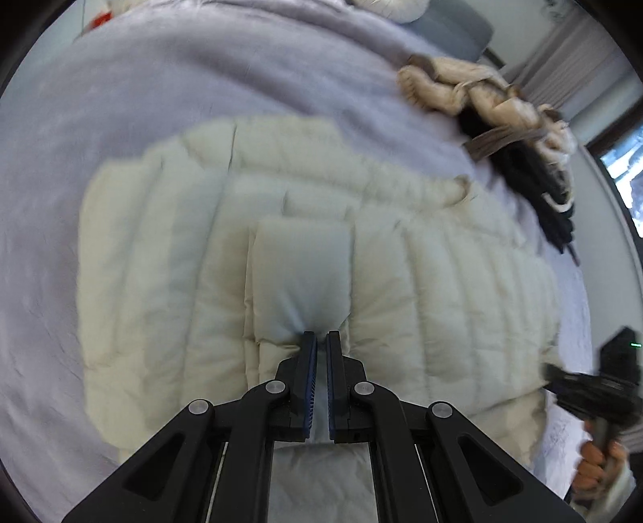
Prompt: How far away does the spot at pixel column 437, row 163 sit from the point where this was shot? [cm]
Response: about 29.1 cm

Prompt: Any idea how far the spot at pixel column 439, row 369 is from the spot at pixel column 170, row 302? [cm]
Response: about 14.7 cm

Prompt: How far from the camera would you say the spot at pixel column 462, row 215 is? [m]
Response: about 0.217 m

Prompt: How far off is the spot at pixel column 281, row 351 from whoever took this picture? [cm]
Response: about 10.4 cm

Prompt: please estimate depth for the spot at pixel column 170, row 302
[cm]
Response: about 10.0 cm

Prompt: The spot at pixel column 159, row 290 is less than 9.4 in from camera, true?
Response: yes

